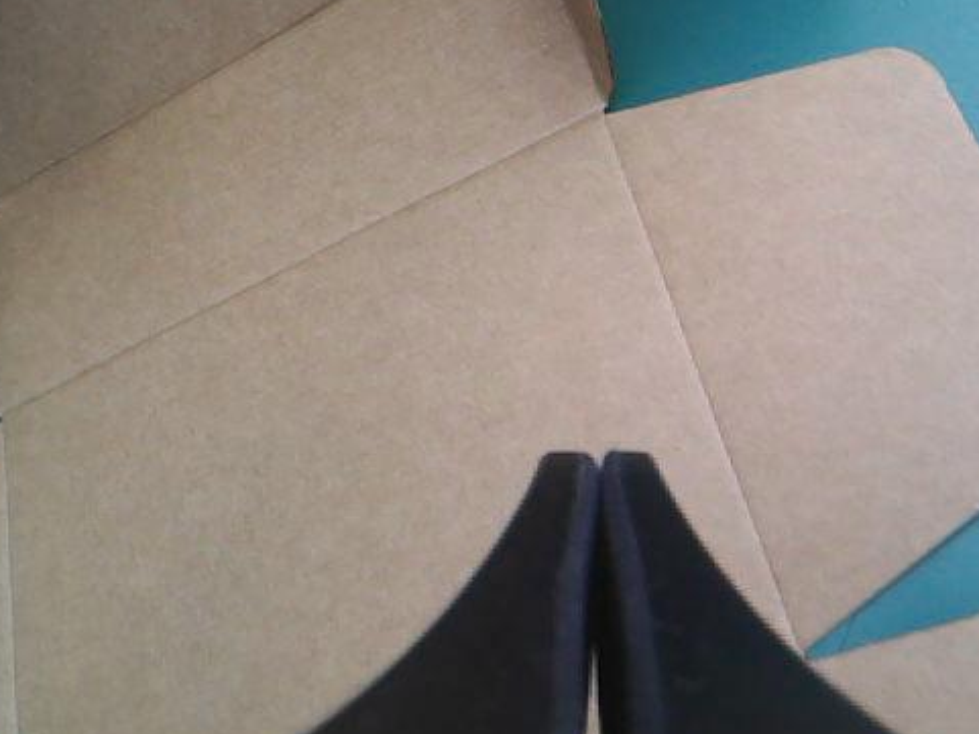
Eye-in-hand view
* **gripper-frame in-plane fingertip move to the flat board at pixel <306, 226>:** 106 mm to the left and 48 mm down
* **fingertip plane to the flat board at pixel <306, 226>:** 251 mm
